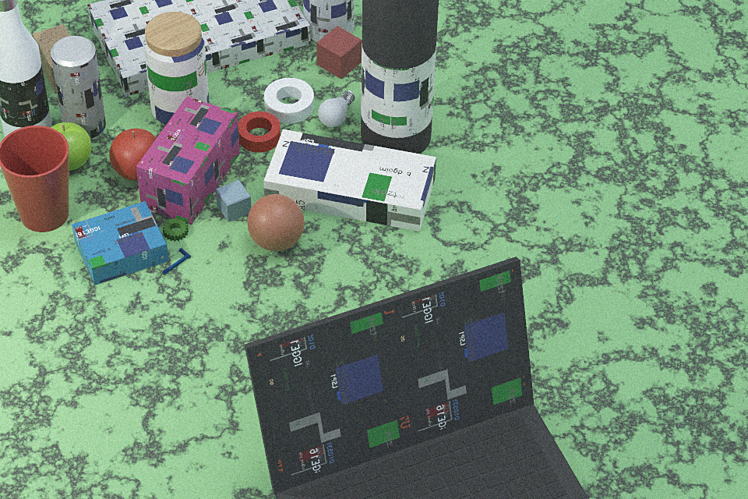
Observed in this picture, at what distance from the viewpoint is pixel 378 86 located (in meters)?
2.131

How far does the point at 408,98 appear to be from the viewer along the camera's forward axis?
84.19 inches

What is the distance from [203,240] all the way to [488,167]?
36.3cm

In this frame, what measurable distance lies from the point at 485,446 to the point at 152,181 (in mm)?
512

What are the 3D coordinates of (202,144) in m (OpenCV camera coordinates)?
(-0.203, -0.124, 2.129)

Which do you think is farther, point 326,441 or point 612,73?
point 612,73

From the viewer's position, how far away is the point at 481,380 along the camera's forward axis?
192.7 cm

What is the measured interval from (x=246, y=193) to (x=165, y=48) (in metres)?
0.199

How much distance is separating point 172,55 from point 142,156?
0.412 feet

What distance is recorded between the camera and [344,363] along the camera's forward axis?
1.848 m

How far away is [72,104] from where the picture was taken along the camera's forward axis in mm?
2178

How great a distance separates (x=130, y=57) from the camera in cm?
227.9

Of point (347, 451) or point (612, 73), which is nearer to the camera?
point (347, 451)

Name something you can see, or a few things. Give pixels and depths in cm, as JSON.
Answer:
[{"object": "box", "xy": [352, 179], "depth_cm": 214.1}, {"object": "jar", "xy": [174, 62], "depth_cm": 215.7}]

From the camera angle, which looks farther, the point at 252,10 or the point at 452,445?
the point at 252,10

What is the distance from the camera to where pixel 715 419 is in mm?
1973

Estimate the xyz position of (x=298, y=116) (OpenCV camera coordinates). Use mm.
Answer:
(-95, -166, 2249)

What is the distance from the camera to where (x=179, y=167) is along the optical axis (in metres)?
2.105
